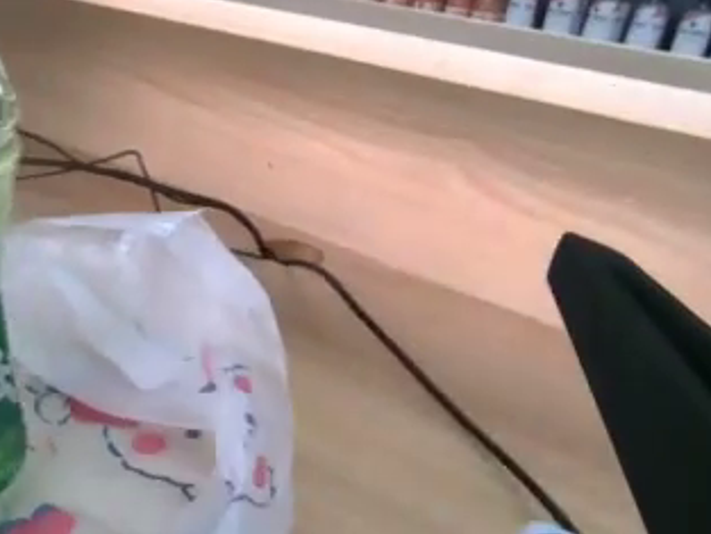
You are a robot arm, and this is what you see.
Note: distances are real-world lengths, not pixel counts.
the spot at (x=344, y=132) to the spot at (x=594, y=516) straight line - 30.4 centimetres.
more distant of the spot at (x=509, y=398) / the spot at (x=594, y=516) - The spot at (x=509, y=398).
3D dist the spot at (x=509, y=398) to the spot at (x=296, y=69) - 27.9 centimetres.
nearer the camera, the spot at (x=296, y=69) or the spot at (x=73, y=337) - The spot at (x=73, y=337).
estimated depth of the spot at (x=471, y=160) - 52.6 centimetres.
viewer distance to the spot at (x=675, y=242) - 48.8 centimetres.
